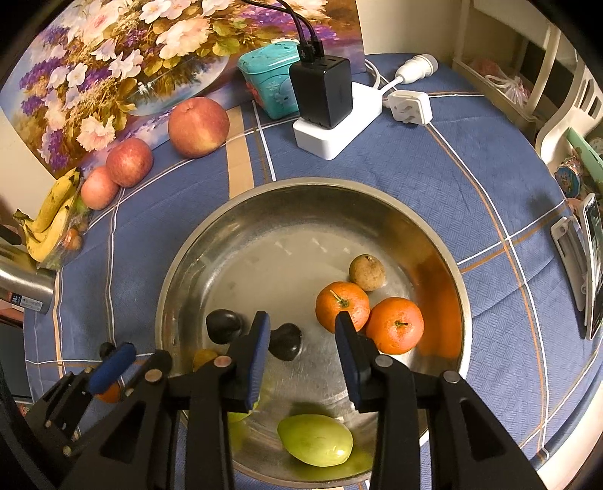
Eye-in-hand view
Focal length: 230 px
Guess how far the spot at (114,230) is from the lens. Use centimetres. 24.5
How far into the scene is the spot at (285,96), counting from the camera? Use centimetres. 21.8
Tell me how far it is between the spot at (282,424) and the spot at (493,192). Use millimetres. 284
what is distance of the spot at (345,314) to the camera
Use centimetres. 11.2
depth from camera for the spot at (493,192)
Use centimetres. 17.0
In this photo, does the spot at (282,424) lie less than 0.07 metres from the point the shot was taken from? nope
